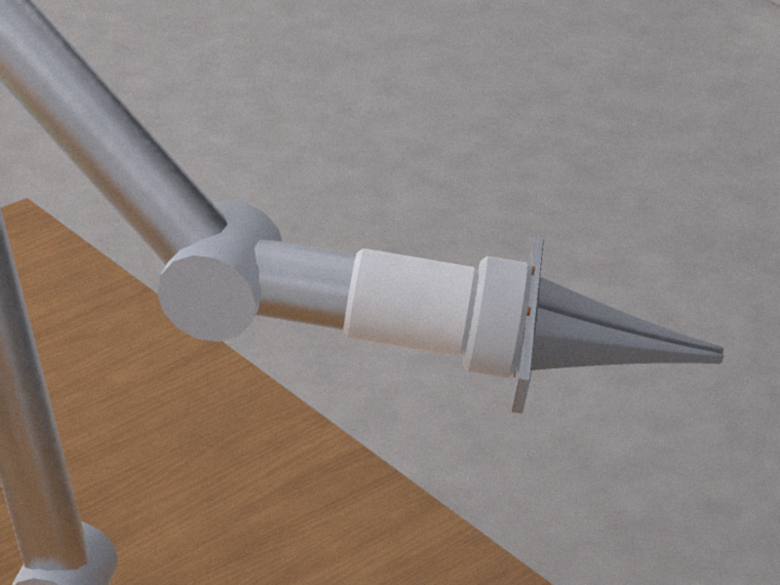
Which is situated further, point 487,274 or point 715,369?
point 715,369

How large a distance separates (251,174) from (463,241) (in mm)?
390

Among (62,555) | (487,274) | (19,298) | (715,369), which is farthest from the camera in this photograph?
(715,369)

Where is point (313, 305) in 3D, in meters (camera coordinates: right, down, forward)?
(-0.040, 0.007, 1.090)

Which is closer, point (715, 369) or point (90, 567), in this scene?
point (90, 567)

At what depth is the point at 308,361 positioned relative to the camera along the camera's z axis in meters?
2.873

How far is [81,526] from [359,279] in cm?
30.5

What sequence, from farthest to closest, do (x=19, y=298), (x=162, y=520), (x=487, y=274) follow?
(x=162, y=520), (x=19, y=298), (x=487, y=274)

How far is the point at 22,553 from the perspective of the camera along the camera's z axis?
1275 mm

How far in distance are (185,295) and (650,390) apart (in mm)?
1804

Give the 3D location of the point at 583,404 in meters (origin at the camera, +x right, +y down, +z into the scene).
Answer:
(0.262, 0.151, 2.796)

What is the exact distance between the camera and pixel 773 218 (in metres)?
3.210

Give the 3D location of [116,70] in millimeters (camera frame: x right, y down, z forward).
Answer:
(-478, -388, 3607)

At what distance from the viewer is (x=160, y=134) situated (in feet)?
11.209

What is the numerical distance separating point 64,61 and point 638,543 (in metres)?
1.616

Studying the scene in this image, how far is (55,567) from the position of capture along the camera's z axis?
1.272 meters

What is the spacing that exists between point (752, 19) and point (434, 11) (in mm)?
586

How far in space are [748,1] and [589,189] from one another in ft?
2.595

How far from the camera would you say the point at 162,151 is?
3.570 ft

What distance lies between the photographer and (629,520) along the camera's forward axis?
259.0 centimetres

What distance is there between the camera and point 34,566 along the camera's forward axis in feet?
4.177

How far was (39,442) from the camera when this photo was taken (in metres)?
1.228

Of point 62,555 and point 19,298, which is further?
point 62,555
